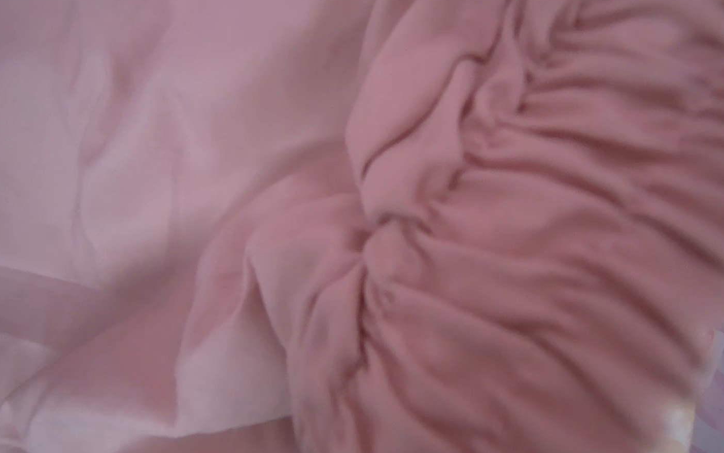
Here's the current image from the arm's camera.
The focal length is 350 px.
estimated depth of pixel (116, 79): 19.3 centimetres
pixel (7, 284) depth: 21.1 centimetres
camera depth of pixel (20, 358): 21.3 centimetres
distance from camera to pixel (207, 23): 18.6 centimetres
